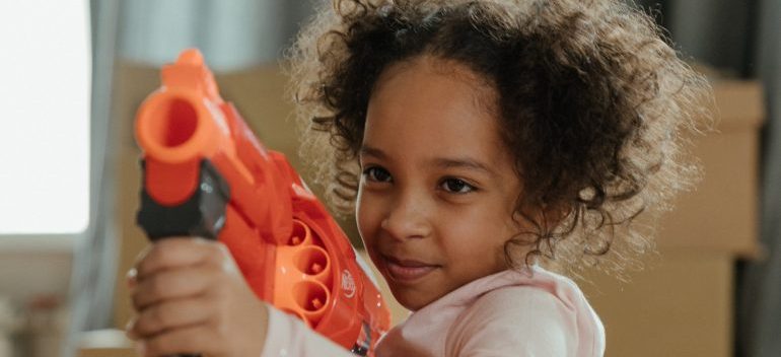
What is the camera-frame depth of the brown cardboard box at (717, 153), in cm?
195.5
